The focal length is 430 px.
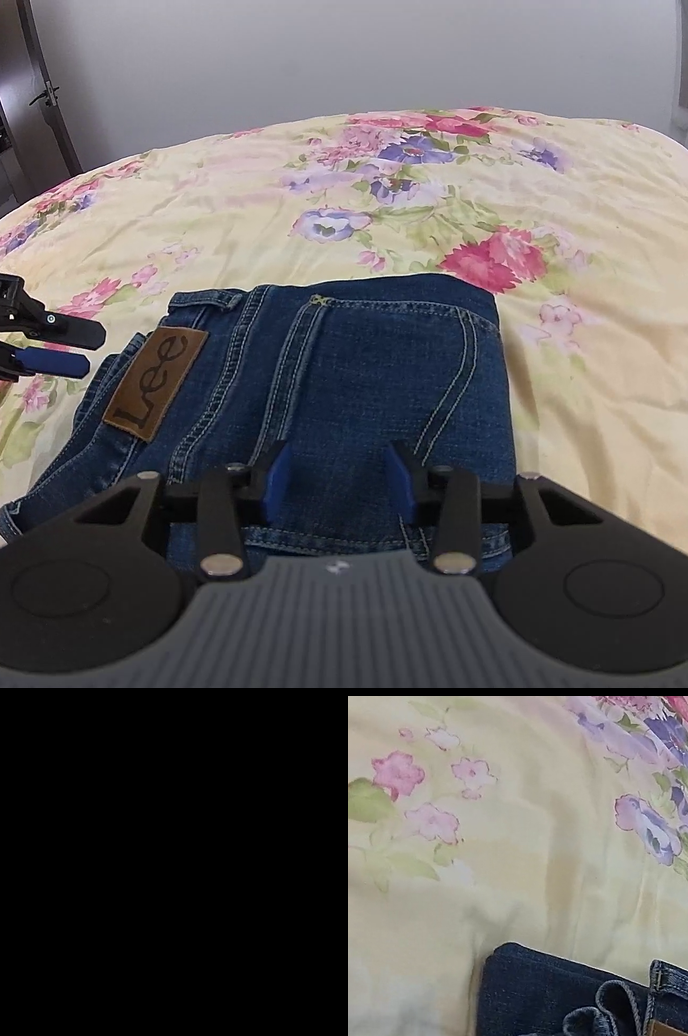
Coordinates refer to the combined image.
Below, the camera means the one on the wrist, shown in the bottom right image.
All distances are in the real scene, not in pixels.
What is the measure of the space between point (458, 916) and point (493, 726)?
0.544ft

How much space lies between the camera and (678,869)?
0.342 meters

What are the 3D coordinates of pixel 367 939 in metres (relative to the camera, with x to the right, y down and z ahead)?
(-0.065, 0.029, 0.177)

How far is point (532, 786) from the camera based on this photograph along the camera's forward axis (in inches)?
11.67

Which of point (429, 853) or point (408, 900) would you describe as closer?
point (408, 900)

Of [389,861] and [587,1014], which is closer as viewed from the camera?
[587,1014]

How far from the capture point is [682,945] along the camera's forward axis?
287mm

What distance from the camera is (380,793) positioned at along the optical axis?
226mm

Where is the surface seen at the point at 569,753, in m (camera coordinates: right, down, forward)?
(0.040, -0.093, 0.346)

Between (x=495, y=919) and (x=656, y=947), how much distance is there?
4.66 inches

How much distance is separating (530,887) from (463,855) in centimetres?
4.2

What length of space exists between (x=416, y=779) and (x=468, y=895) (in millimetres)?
78

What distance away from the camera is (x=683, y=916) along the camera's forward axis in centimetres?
30.8

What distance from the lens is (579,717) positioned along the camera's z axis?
0.393m

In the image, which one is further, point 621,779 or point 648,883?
point 621,779

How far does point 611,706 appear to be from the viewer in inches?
17.81

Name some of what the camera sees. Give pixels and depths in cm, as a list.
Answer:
- stacked denim layers (539, 985): 19.9 cm

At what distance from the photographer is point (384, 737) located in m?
0.250
